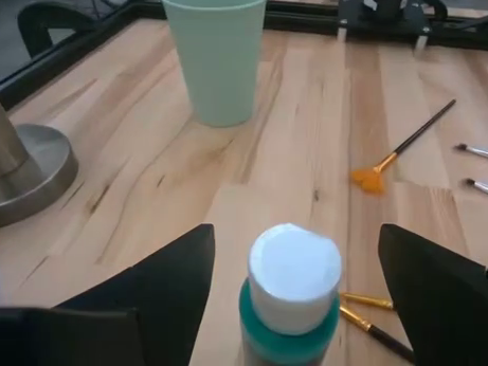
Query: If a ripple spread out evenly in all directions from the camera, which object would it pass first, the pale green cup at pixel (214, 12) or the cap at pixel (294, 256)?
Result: The cap
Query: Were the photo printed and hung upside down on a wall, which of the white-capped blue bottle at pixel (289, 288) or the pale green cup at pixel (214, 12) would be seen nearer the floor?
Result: The pale green cup
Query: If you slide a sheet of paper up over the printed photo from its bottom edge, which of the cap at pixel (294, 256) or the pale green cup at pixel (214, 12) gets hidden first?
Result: The cap
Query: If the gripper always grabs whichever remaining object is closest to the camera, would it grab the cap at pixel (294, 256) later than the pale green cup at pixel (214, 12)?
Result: No
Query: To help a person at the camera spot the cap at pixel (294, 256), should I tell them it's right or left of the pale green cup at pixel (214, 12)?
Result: Right
